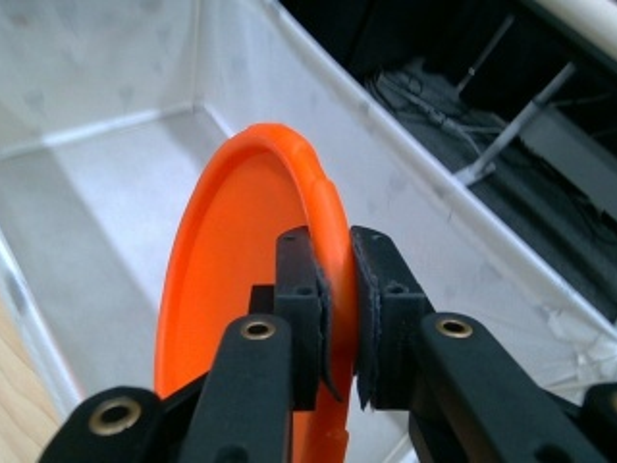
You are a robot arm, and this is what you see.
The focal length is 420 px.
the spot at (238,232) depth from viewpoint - 20.1 centimeters
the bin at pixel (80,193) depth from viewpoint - 41.6 centimeters
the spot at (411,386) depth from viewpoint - 8.0 centimeters
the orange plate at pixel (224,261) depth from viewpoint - 21.0 centimeters
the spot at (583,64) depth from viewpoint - 87.2 centimeters
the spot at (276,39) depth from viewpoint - 39.5 centimeters
